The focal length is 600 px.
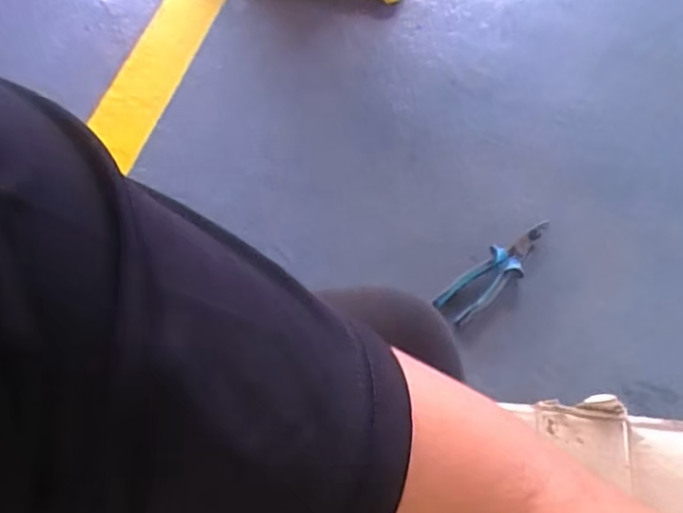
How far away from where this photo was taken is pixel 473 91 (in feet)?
3.174

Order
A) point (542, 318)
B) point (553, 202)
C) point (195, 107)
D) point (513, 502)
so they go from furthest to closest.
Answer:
point (195, 107)
point (553, 202)
point (542, 318)
point (513, 502)

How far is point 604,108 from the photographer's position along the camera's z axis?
953 mm

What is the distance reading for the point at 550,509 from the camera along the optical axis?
18.1cm

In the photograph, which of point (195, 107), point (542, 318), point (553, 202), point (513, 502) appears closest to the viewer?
point (513, 502)

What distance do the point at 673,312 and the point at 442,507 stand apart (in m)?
0.756

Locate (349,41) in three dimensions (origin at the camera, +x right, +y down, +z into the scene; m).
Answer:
(0.014, -0.380, 1.061)

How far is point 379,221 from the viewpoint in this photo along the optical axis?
2.861ft

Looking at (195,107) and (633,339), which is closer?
(633,339)

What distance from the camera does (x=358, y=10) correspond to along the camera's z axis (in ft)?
3.514

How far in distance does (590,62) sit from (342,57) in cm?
41.3

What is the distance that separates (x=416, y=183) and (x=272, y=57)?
1.225 ft

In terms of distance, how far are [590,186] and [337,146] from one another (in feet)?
1.256

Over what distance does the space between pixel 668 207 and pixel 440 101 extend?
37.2 centimetres

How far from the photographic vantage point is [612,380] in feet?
2.482

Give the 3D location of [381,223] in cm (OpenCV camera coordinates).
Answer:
(5.9, -4.9, 87.2)

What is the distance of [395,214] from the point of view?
0.883 m

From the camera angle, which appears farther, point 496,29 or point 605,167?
point 496,29

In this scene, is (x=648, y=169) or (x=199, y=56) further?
(x=199, y=56)

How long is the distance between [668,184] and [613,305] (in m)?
0.215

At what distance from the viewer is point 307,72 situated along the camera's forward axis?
1.034 metres

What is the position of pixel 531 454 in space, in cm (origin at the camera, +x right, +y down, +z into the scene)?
(6.1, 6.4, 19.4)

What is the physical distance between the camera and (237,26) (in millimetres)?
1091
